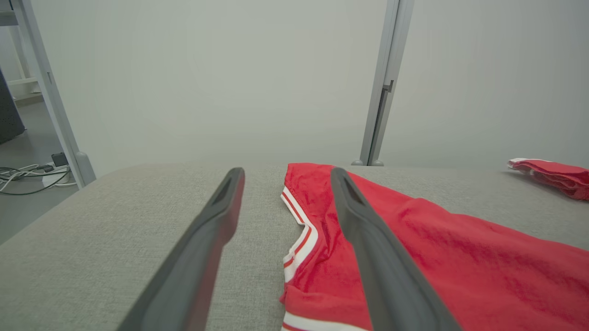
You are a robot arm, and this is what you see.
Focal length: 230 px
Query: Pixel column 266, row 154 is how far from the camera?
Result: 77.6 cm
Query: depth of pixel column 417, row 41
Result: 61.5 cm
Query: Which is at a greater distance from the camera, pixel column 163, row 68 or pixel column 539, row 166?
Result: pixel column 163, row 68
Query: How much distance lies between pixel column 525, row 205 and pixel column 417, row 41, point to point?
Result: 48.8 cm
Query: Estimate the distance that separates pixel column 493, row 174 and pixel column 163, row 68.
Result: 88.2 cm
Query: How far is pixel column 266, row 154 located from pixel column 487, row 45?
Result: 73.1 cm
